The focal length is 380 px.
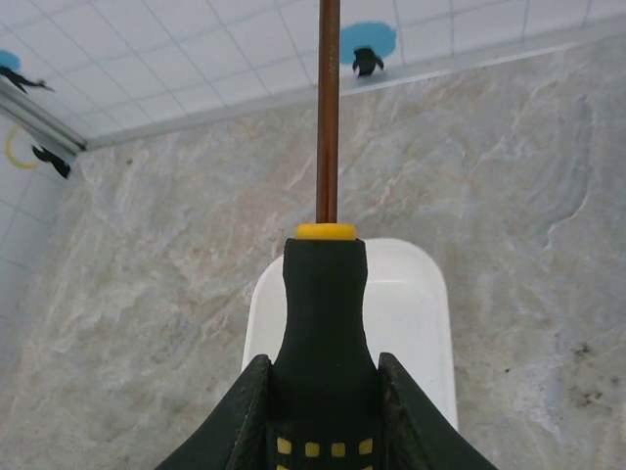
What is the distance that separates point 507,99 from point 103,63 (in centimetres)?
54.4

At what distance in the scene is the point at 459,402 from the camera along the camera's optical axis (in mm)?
301

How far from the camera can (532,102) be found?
38.7cm

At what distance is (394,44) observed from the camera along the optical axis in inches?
18.72

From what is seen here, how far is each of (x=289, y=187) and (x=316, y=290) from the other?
1.286 ft

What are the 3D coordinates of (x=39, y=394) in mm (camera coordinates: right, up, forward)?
(-348, -199, 475)

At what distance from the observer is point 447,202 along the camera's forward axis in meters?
0.377

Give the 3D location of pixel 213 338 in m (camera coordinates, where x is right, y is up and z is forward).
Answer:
(-0.111, -0.111, 0.414)

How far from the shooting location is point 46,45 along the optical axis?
0.532 m

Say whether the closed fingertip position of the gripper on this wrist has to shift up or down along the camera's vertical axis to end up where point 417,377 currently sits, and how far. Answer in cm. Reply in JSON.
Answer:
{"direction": "down", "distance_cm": 8.3}

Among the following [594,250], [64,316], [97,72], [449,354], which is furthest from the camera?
[97,72]

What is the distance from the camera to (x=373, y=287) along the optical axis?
364 millimetres

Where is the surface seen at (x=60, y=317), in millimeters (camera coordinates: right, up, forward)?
(-352, -113, 520)

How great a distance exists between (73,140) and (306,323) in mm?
799

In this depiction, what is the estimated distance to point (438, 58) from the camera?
48.1 centimetres

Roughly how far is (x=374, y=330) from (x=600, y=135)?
0.897ft

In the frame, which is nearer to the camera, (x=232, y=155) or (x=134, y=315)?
(x=134, y=315)

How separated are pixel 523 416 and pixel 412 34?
1.380 feet

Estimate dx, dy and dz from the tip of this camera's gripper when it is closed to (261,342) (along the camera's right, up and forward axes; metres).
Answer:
(-0.050, -0.058, 0.237)

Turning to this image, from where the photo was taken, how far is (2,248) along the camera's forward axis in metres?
0.614

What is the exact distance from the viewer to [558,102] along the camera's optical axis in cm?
37.7

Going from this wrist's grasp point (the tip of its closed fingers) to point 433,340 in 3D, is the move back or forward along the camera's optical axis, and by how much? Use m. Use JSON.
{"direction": "forward", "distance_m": 0.227}

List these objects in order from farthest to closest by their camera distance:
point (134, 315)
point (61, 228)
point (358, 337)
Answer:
point (61, 228) → point (134, 315) → point (358, 337)

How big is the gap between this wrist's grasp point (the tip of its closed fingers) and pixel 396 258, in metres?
0.236

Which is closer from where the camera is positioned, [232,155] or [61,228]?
[232,155]

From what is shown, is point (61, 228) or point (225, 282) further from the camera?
point (61, 228)

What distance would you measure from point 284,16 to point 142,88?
269mm
